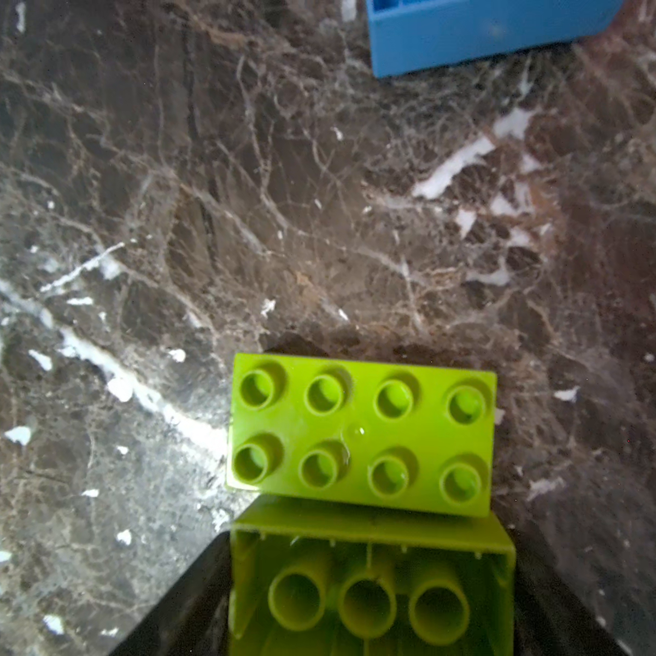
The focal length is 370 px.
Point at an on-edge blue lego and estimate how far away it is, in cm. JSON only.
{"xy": [421, 33], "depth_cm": 9.1}
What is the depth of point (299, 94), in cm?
11.2
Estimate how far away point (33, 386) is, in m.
0.116
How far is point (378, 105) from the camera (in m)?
0.110
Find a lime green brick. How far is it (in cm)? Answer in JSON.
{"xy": [370, 433], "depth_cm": 8.7}
